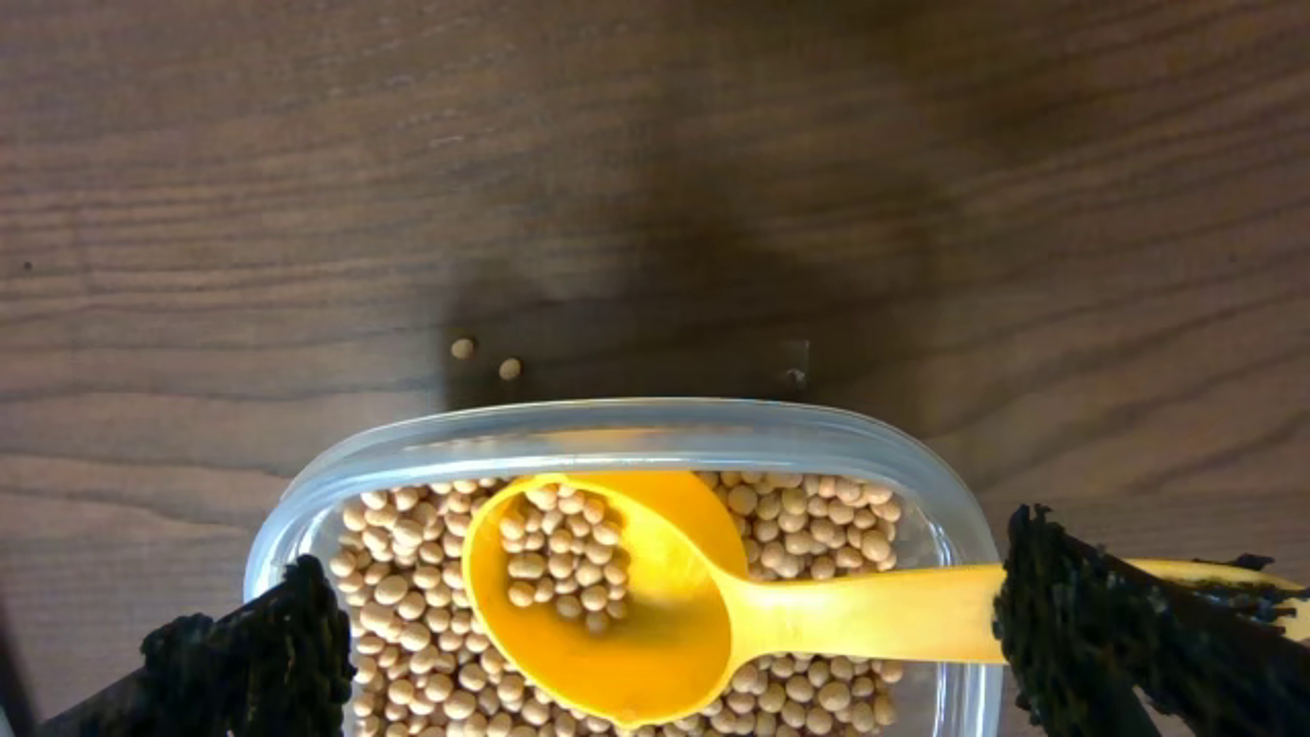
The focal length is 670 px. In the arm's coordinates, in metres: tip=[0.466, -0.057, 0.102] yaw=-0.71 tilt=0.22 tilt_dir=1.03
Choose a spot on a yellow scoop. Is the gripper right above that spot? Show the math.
Yellow scoop: at (643, 674)
Spot straight below the gripper: (657, 493)
Offset right in the image ≈ -0.004 m
Offset up in the image ≈ -0.055 m
Image right, in the arm's axes = (cos(yaw), sin(yaw)) = (cos(-0.71), sin(-0.71)) = (0.758, -0.652)
Image up, in the arm's axes = (-sin(yaw), cos(yaw)) = (0.652, 0.758)
Move = offset right × image right + offset up × image up = -0.004 × (0.758, -0.652) + (-0.055) × (0.652, 0.758) = (-0.039, -0.039) m
Target = tip + move = (0.466, -0.057) + (-0.039, -0.039) = (0.427, -0.096) m
Length of the move = √((-0.039)² + (-0.039)²) = 0.055 m
Lined up (within 0.02 m)? 0.055 ≥ 0.02, so no
